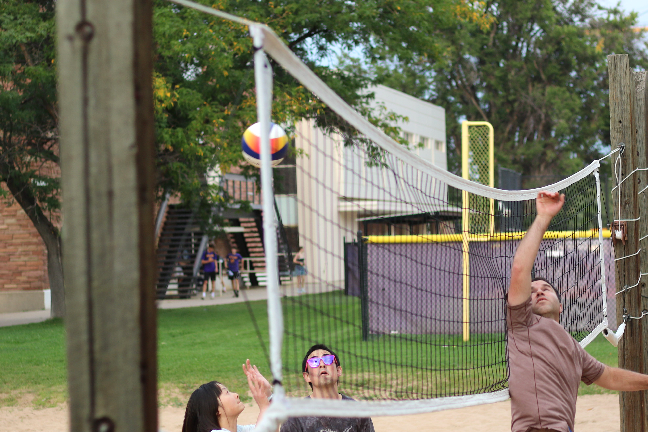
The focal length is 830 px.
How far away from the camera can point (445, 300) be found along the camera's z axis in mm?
12283

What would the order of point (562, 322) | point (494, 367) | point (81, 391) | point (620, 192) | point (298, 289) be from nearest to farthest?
point (81, 391) → point (298, 289) → point (620, 192) → point (494, 367) → point (562, 322)

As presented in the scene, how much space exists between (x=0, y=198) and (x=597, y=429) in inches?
610

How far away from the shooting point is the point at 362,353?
1117 centimetres

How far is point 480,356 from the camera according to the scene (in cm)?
853

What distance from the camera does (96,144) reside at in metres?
1.52

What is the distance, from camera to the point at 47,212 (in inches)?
756

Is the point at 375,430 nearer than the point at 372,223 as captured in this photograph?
Yes

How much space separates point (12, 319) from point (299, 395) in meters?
16.4

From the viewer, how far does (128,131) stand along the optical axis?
1526 mm

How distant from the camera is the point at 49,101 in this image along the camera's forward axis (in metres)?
16.9

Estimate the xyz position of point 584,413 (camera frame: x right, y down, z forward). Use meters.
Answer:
(2.81, 2.13, 8.85)

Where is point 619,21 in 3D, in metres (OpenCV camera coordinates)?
(11.47, -7.54, 31.73)

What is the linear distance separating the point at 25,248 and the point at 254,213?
36.9 feet

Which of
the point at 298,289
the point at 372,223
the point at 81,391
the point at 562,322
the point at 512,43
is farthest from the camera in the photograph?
the point at 512,43

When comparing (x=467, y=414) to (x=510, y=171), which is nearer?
(x=467, y=414)

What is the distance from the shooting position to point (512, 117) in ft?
108

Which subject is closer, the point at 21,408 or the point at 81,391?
the point at 81,391

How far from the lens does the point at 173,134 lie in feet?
50.6

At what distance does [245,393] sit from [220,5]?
8.71 m

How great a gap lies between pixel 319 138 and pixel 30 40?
11.0 meters

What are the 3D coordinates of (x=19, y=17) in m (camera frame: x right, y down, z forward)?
(-5.74, -3.74, 16.04)

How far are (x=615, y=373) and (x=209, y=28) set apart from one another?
13.2 metres
